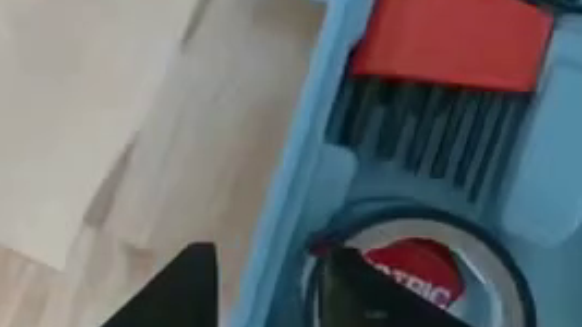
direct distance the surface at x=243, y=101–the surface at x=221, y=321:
0.054 metres.
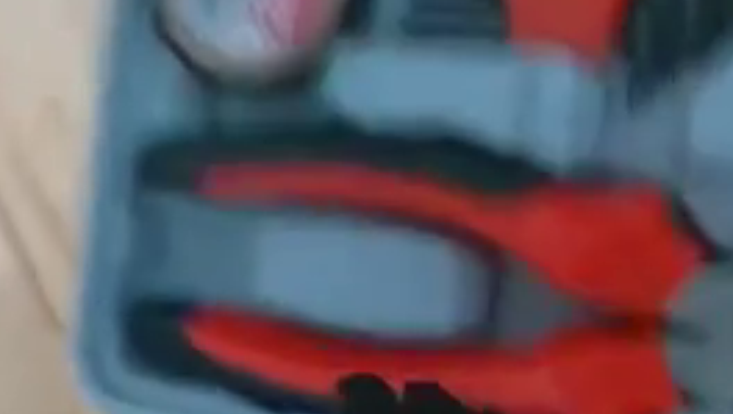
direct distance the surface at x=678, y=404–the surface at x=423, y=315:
0.045 metres.
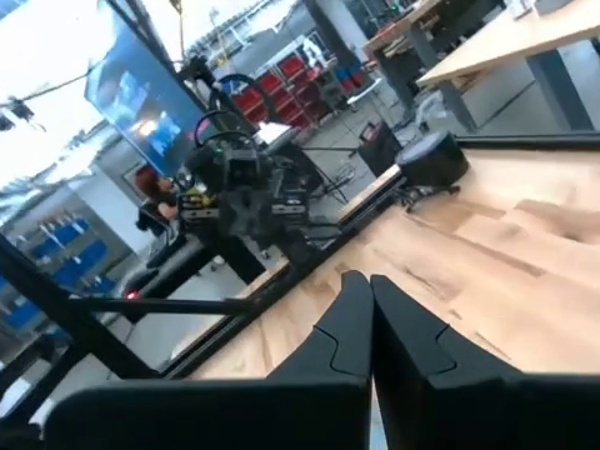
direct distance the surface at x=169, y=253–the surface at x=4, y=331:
4.135 metres.
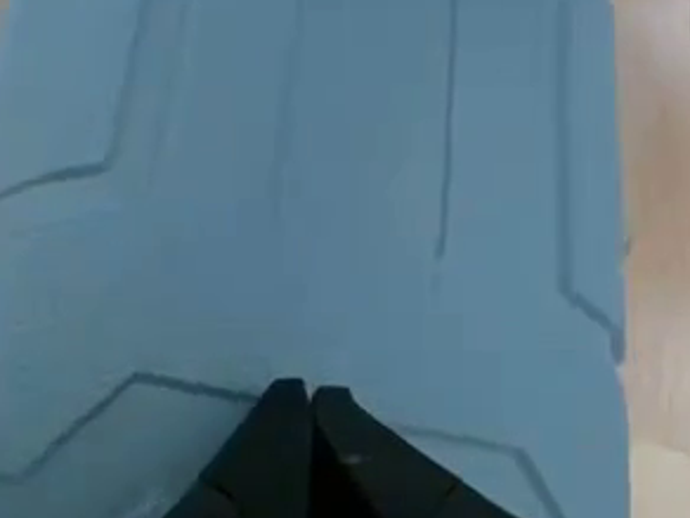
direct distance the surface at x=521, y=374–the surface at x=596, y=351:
0.018 metres.
